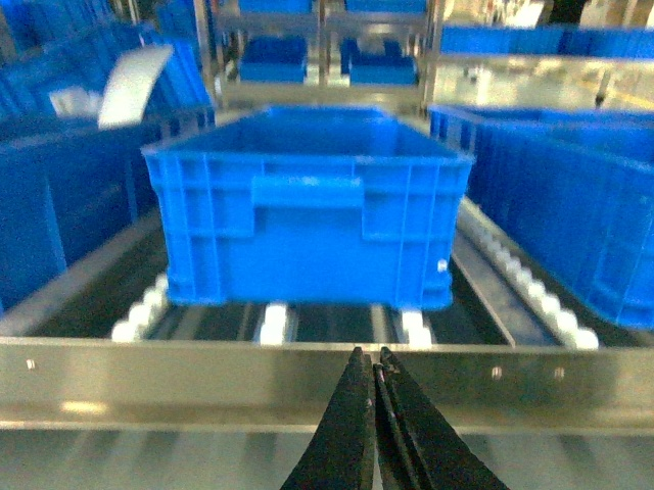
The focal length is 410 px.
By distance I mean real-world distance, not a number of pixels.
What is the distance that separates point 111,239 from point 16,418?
25.6 cm

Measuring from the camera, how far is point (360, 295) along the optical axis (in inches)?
17.49

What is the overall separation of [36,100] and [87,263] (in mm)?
499

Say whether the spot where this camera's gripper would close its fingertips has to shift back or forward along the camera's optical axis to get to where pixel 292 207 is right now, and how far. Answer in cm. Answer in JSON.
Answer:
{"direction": "forward", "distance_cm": 29.9}

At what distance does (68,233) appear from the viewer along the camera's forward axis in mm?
494

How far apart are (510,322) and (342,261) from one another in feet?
0.569

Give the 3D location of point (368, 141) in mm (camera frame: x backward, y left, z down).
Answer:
(-778, -62, -215)

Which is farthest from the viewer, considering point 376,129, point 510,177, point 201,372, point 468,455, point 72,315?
point 376,129

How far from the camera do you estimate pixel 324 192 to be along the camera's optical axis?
14.80 inches

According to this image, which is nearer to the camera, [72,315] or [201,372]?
[201,372]

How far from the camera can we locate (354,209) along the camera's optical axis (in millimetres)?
399

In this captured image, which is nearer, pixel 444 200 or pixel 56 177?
pixel 444 200

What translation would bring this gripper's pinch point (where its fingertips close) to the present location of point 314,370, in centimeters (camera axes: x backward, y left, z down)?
(-25.8, 2.7, 7.8)

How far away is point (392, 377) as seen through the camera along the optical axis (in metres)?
0.086

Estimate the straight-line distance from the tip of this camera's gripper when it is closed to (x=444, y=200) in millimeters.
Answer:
320

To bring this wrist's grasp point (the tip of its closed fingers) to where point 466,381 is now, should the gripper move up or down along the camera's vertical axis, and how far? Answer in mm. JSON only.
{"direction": "down", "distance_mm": 91}

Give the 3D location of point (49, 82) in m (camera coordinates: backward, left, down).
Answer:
(-0.772, 0.538, -0.326)

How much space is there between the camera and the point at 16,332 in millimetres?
364

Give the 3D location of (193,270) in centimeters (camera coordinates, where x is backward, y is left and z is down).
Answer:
(-42.3, 14.6, 1.6)

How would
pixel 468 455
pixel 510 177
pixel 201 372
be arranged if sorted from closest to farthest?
1. pixel 468 455
2. pixel 201 372
3. pixel 510 177

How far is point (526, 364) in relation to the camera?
1.182 feet

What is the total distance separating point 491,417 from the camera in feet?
1.268

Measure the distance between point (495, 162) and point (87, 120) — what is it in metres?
0.741

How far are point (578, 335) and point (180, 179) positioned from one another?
42.8cm

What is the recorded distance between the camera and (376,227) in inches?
16.01

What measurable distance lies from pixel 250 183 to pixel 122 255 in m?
0.250
